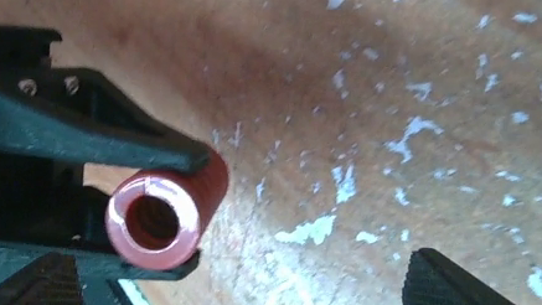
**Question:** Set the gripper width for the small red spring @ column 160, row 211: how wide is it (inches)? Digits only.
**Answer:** 1.4

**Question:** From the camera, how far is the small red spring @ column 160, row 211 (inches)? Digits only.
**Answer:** 6.1

